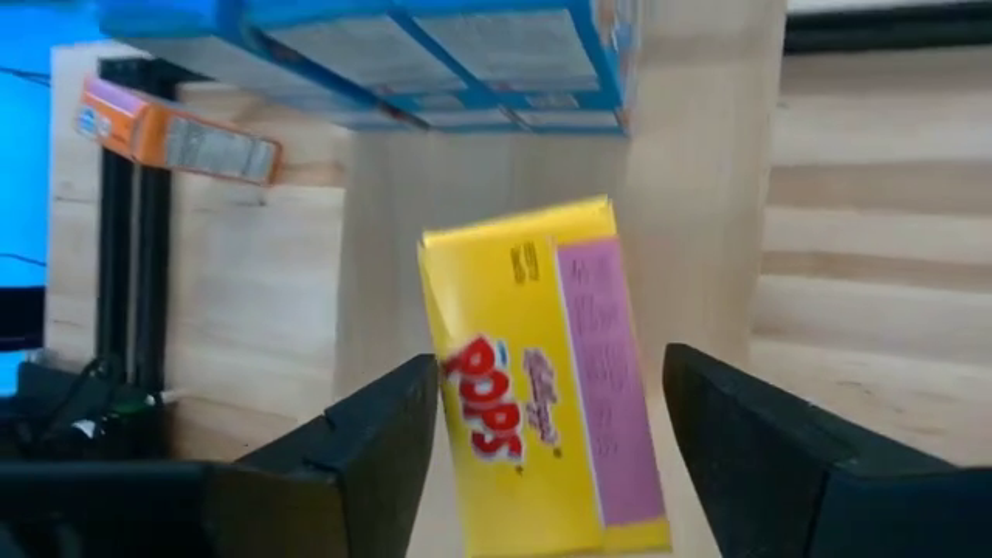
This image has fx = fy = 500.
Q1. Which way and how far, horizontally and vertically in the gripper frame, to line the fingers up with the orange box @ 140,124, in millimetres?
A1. It's 265 mm left and 34 mm up in the gripper's frame.

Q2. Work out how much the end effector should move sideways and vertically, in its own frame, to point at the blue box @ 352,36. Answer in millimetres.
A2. To center the blue box @ 352,36 on the tool axis, the gripper moves 51 mm left and 69 mm up.

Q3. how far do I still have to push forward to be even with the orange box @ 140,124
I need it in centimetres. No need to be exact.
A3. Still 27 cm.

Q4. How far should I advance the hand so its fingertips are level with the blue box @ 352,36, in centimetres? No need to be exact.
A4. 5 cm or so.

